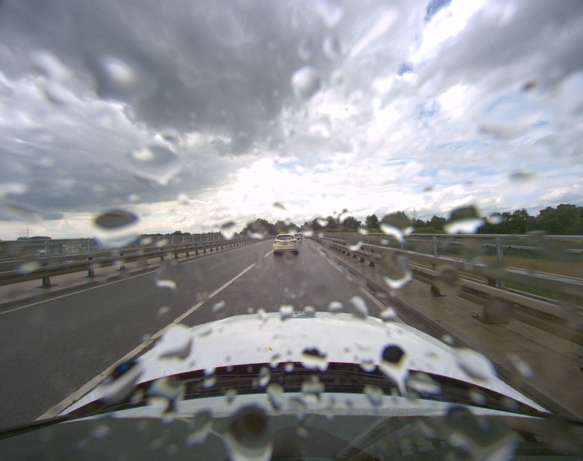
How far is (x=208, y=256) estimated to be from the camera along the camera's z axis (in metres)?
14.5

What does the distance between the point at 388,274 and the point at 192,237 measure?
65.1ft

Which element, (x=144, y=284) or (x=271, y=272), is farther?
(x=271, y=272)

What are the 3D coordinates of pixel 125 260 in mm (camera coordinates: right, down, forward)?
(-6898, 1234, 8861)

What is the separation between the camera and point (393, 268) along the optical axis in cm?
596

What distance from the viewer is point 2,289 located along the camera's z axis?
5988mm

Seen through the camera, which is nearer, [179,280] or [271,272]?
[179,280]

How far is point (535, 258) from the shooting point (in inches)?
3114

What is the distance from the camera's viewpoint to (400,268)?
5642mm

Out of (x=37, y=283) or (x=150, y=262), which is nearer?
(x=37, y=283)

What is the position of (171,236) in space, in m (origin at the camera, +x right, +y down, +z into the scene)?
(-10.33, 0.62, 18.21)

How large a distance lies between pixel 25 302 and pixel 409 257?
29.8 feet

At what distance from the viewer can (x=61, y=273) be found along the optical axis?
21.0 feet

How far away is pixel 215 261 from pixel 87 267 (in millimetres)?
5175

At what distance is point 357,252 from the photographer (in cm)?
971

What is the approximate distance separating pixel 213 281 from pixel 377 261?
5.32 m

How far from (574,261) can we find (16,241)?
117381 millimetres

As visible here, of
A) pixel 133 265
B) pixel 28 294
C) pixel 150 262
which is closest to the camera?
pixel 28 294

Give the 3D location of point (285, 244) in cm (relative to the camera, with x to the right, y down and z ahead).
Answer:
(-65, 99, 1431)

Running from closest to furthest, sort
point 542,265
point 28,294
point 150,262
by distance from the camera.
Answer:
1. point 28,294
2. point 150,262
3. point 542,265

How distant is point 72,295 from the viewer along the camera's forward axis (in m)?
5.48

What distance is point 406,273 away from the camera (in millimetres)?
5275

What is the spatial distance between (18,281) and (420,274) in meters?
9.58
